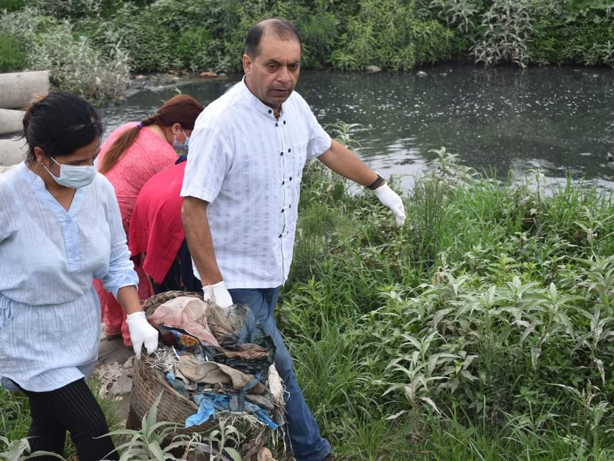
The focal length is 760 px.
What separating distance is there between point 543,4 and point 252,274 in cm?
1138

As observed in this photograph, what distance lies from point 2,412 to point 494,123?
776cm

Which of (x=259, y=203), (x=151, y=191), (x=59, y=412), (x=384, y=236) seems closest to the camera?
(x=59, y=412)

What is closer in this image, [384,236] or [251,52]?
[251,52]

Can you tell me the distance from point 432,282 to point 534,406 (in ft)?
2.83

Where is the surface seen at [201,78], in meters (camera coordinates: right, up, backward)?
(-1.74, 2.50, -12.55)

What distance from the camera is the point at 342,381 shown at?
3485 millimetres

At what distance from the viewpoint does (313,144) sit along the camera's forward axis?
338 centimetres

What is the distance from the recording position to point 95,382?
140 inches

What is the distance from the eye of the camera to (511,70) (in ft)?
41.0

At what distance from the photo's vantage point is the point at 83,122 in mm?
2439

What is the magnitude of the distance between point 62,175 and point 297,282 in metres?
2.14

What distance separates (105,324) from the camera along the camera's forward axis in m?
4.30

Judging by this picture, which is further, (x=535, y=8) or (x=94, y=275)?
(x=535, y=8)

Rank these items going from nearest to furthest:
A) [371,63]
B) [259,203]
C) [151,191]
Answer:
[259,203] < [151,191] < [371,63]

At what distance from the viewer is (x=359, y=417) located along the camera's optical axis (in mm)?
3484

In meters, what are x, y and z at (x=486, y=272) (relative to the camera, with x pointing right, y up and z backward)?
(0.98, -0.23, -4.20)

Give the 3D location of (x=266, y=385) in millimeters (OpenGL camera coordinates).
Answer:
(-144, -550, -2705)

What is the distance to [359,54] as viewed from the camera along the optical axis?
1273 cm

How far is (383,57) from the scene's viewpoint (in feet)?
41.4

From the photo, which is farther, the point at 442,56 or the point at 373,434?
the point at 442,56

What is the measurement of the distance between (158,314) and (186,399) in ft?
1.43

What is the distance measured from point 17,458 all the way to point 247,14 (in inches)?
453
